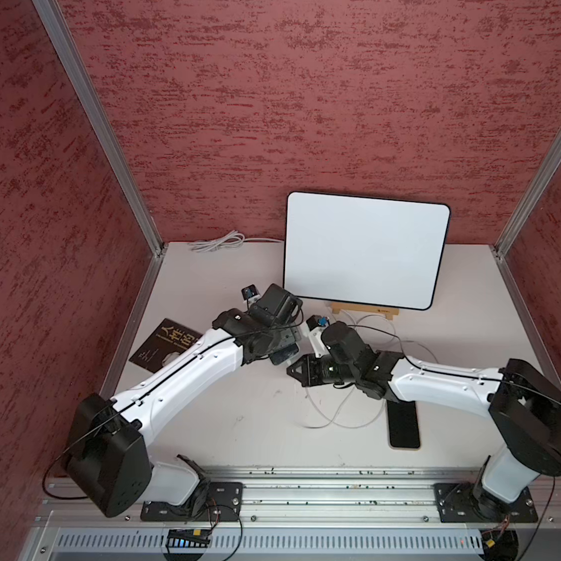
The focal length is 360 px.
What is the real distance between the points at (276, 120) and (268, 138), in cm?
5.6
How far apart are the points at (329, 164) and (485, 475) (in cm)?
81.9
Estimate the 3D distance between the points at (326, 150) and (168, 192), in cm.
50.1
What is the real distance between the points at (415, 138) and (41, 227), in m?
0.902
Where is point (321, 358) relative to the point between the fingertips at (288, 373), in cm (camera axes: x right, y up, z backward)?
7.2, 4.8, 6.9
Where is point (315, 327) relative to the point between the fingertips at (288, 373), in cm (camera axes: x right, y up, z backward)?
6.0, 11.1, 5.3
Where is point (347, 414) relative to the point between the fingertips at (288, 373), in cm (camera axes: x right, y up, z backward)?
13.8, -11.4, -5.3
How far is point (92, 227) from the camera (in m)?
0.913
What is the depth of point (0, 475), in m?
0.645
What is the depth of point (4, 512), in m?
0.656
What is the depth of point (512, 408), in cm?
45.4
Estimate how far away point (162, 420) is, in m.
0.453
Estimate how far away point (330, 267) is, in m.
0.980
